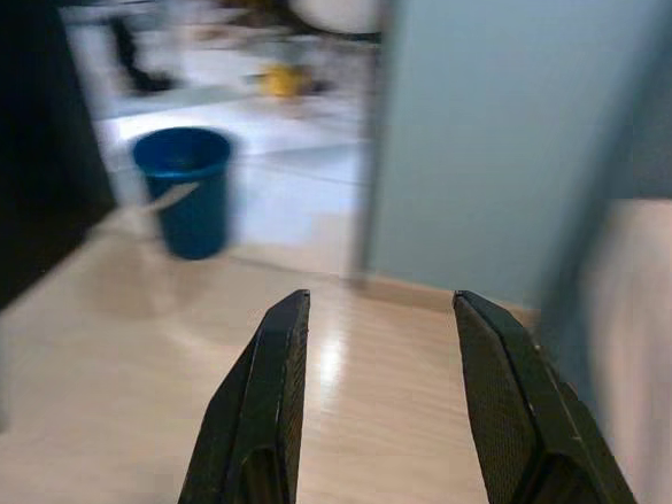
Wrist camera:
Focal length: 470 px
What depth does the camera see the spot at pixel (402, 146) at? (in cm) 90.5 cm.
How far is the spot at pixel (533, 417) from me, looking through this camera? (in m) 0.069 m.
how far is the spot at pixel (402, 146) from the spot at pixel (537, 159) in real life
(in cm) 24.8 cm.
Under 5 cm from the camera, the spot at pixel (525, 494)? No.
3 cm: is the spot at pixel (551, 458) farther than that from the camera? Yes.
